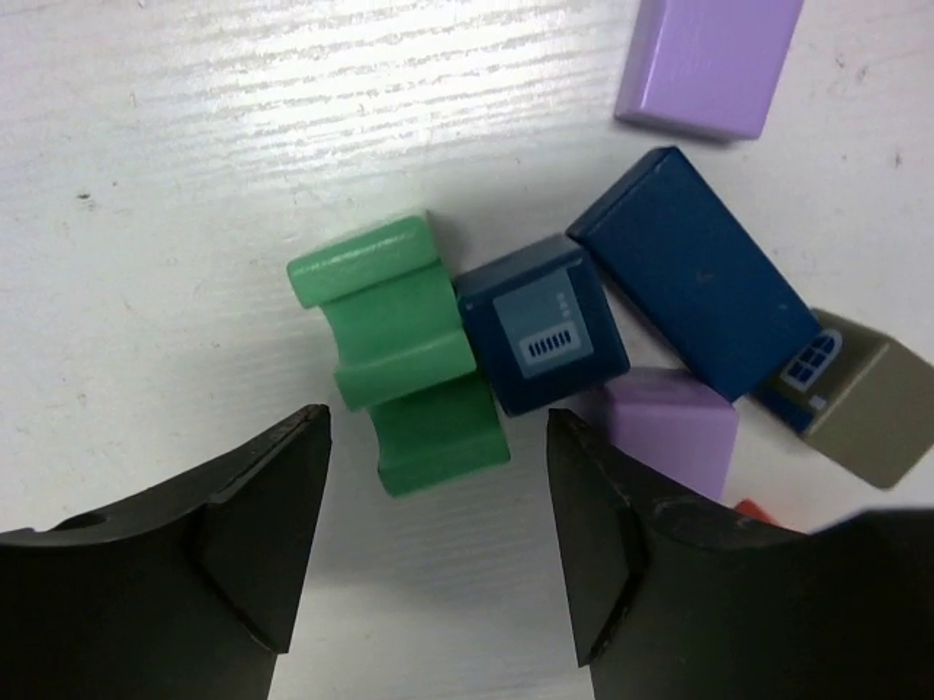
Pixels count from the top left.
the purple block located at (705, 61) approach depth from fingertips: 4.2 centimetres
fingertip-to-dark blue cube located at (540, 327) lateral offset: right by 2.3 centimetres
range to the dark blue cube located at (540, 327): 12.0 centimetres
the green block located at (440, 433) observed depth: 13.2 centimetres
the purple block located at (705, 61) lateral displacement from the jaws: right by 5.7 centimetres
